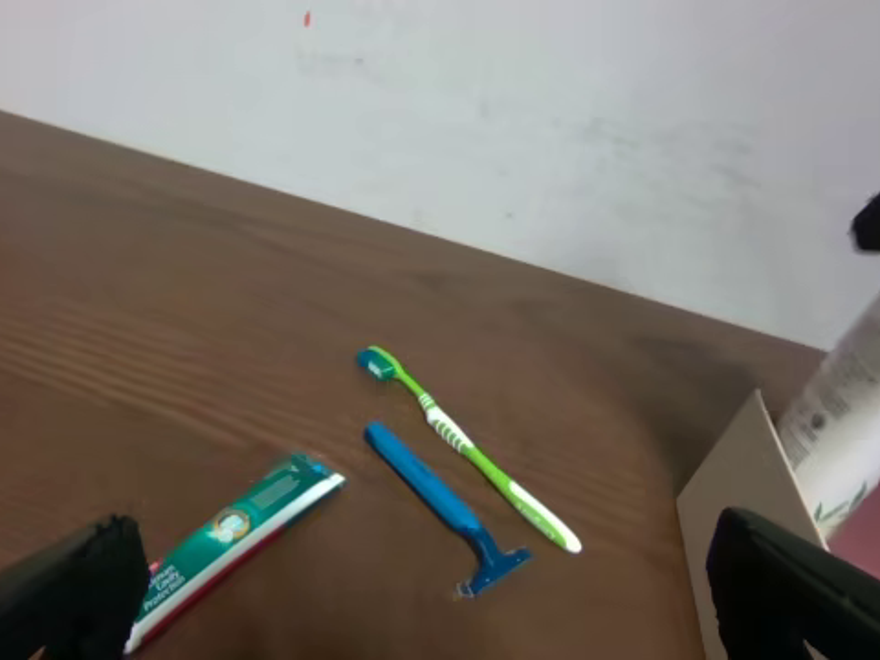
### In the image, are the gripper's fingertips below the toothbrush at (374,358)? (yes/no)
yes

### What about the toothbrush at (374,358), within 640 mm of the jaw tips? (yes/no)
yes

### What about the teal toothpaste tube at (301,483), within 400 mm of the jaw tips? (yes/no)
yes

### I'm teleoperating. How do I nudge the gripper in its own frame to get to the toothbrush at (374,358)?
left: 26 mm / down: 120 mm / forward: 281 mm

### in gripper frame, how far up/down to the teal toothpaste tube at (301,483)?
down: 125 mm

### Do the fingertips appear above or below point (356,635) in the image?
above

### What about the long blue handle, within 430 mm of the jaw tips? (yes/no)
yes

